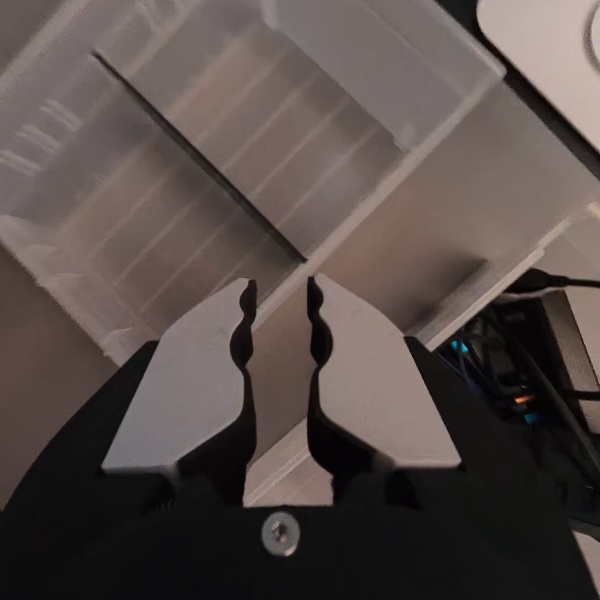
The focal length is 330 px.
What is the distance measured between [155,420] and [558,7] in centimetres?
40.8

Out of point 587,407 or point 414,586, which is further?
point 587,407

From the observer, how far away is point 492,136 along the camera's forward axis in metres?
0.282

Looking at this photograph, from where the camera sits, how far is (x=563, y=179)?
0.279m

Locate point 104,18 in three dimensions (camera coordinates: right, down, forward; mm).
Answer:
(-124, -177, 206)

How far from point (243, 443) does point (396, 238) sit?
0.244 m

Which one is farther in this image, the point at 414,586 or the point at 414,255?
the point at 414,255

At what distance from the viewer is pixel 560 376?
0.736 feet

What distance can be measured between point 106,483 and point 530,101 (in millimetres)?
370

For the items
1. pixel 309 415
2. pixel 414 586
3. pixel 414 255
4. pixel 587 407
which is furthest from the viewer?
pixel 414 255

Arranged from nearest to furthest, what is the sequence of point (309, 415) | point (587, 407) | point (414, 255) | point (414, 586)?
point (414, 586)
point (309, 415)
point (587, 407)
point (414, 255)

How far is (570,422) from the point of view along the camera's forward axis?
0.164 meters

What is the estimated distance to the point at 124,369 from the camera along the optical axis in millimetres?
83

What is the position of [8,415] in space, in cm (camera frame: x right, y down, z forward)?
(-26.8, 10.6, 29.0)

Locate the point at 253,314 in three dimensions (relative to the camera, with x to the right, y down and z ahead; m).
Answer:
(-0.019, 0.006, 0.132)

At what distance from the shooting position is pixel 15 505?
2.17 inches

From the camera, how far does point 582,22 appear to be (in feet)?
0.908

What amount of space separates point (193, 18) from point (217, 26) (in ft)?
0.100

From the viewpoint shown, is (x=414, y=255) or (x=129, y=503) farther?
(x=414, y=255)

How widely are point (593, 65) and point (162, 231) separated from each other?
0.376 m

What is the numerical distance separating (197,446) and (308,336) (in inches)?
8.68

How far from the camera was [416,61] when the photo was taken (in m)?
0.216

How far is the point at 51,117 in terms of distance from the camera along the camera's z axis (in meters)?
0.231
